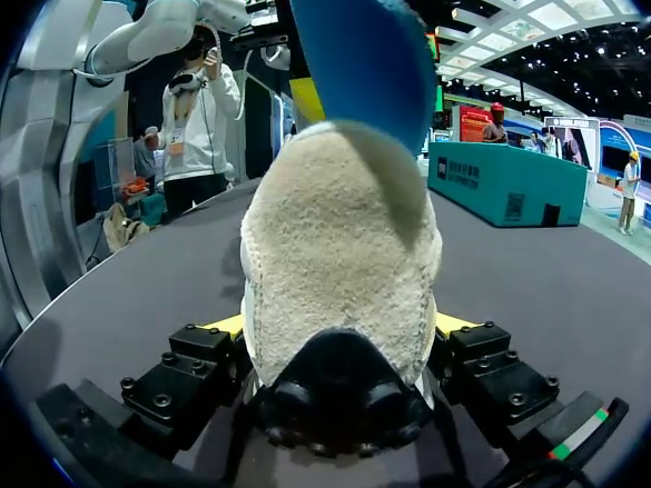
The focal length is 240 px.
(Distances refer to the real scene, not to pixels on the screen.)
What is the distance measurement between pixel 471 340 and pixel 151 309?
23.1 cm

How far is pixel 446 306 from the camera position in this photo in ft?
0.550

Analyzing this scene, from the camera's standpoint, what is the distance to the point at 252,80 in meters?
4.333

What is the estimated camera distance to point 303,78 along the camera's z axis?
102 mm

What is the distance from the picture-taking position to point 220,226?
37.2 cm

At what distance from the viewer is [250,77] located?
421.5 cm

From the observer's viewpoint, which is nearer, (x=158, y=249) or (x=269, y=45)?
(x=269, y=45)

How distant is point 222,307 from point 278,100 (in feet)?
23.494

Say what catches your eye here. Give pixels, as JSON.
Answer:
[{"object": "blue insole", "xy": [364, 62]}]

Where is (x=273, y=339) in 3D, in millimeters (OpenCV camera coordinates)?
(-14, 26, 58)

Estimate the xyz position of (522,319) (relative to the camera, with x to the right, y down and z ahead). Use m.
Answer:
(0.156, 0.065, 0.133)

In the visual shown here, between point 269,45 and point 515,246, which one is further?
point 515,246

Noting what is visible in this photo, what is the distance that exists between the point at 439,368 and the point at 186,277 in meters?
0.241

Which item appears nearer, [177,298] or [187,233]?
[177,298]

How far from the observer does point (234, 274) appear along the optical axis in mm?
229

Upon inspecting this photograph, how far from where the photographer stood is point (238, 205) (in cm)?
50.1

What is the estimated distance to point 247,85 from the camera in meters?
4.180

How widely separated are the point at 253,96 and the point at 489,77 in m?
6.825
